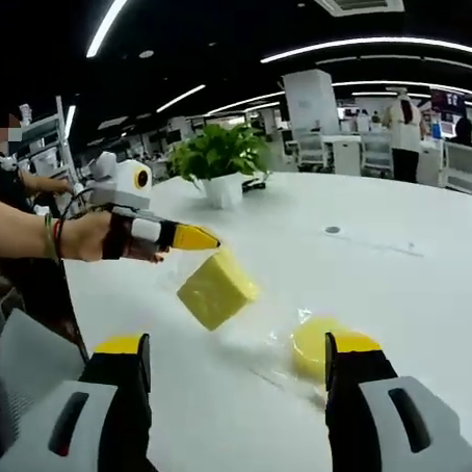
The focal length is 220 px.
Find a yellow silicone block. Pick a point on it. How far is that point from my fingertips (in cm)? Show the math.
Where the fingertips would meet: at (255, 329), depth ≈ 12.8 cm
Yellow silicone block: at (218, 290), depth ≈ 23.8 cm
Ahead = object depth − fingertip depth = 23.8 − 12.8 = 11.0 cm
Right of the fingertips ≈ -3.1 cm
Down from the fingertips ≈ 0.1 cm
Straight-line distance = √(ahead² + right² + down²) = √(11.0² + (-3.1)² + 0.1²) = 11.4 cm
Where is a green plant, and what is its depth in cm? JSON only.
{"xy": [223, 152], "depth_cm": 72.3}
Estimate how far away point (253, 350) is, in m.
0.28
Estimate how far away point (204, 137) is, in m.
0.71
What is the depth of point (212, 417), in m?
0.20
